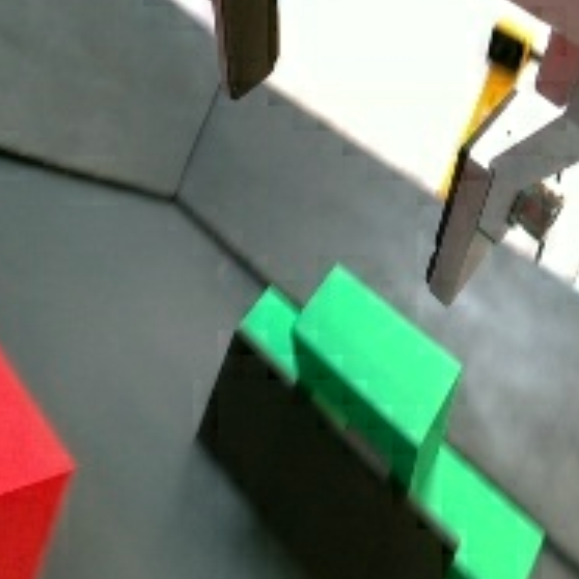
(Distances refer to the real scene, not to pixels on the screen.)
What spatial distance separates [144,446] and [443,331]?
31.9 cm

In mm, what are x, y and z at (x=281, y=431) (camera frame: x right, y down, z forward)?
(-3, 48, 222)

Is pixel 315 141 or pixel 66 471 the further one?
pixel 315 141

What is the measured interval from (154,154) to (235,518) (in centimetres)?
39.6

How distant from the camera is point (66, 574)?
158 mm

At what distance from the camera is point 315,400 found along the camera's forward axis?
0.221m

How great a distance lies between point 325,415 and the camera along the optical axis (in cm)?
21.2

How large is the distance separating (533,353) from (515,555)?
0.278m

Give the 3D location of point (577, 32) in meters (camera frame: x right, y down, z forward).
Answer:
(0.039, -0.026, 0.063)

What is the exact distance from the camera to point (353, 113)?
0.681m

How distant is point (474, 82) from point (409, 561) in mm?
539

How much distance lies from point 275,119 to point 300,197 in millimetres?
108

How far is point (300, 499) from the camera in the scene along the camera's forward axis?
217 mm

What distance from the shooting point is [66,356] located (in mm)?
244

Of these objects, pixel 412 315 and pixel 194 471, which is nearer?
pixel 194 471

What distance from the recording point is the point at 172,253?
17.31 inches

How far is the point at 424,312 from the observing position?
0.473 m

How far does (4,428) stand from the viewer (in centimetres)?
10.9

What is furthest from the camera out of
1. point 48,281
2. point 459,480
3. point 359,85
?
point 359,85

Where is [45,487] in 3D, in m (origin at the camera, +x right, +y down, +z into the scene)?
(-0.051, 0.031, 0.105)

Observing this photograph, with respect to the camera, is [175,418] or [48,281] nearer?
[175,418]

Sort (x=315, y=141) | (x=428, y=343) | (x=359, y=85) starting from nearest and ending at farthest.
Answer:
(x=428, y=343), (x=315, y=141), (x=359, y=85)

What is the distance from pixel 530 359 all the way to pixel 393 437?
12.56 inches
